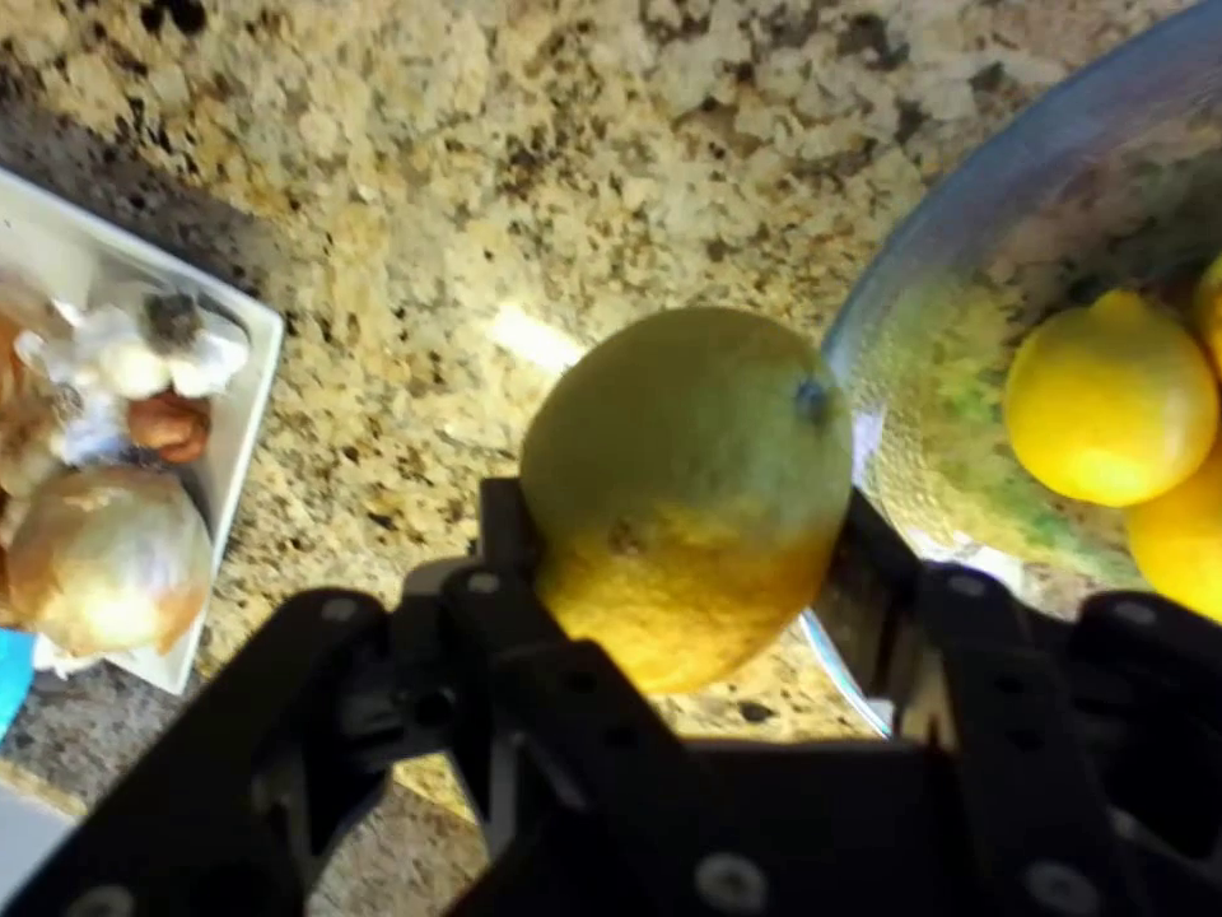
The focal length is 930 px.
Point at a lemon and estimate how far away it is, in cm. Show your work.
Location: (1109, 386)
Opposite edges: (1063, 313), (1154, 495)
Size in the image = sqrt((1154 - 1063)^2 + (495 - 313)^2) = 203 px
True size ≈ 6.3 cm
Distance = focal length * true size / size in the image = 930 * 6.3 / 203 = 28.9 cm
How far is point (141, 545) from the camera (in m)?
0.413
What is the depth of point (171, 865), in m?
0.079
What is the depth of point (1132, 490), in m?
0.292
